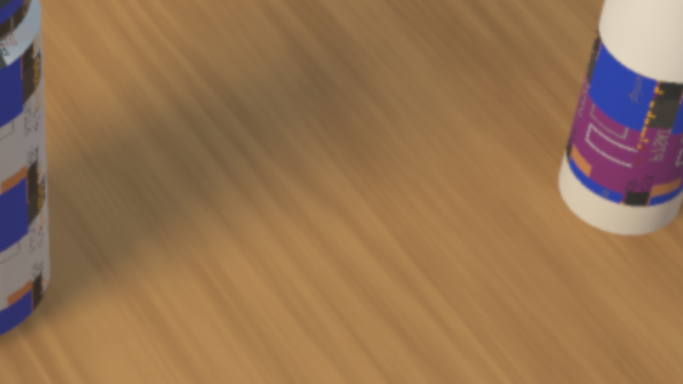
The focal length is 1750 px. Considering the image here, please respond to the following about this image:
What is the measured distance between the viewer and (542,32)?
27.47 inches

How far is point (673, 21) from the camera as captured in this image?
21.94 inches

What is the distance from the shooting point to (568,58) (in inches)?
27.10

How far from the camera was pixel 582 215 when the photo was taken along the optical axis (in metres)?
0.63

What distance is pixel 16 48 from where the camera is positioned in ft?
1.60

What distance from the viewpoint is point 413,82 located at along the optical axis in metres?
0.67

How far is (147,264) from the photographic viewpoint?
1.950ft

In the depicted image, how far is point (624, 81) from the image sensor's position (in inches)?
22.74

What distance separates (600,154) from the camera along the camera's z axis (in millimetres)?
604
